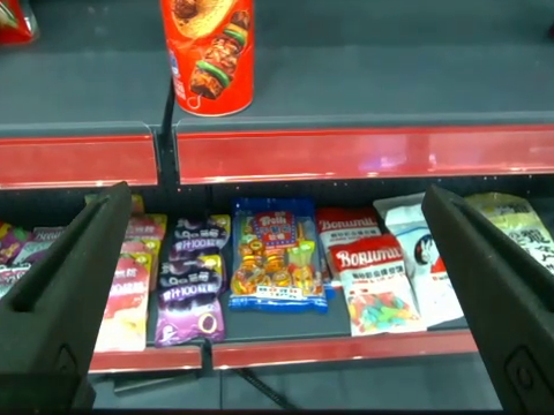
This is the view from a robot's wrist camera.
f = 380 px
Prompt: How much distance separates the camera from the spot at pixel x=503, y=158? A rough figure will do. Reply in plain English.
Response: 315 mm.

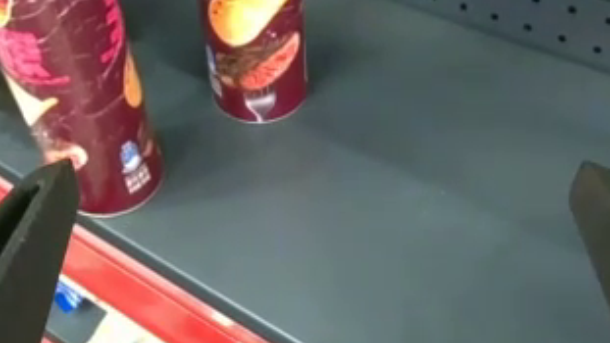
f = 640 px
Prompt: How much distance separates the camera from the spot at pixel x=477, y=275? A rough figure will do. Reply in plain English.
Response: 347 mm.

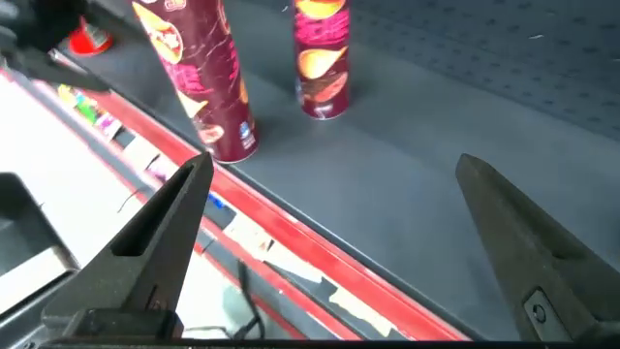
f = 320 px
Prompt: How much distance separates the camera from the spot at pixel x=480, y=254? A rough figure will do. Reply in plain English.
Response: 290 mm.

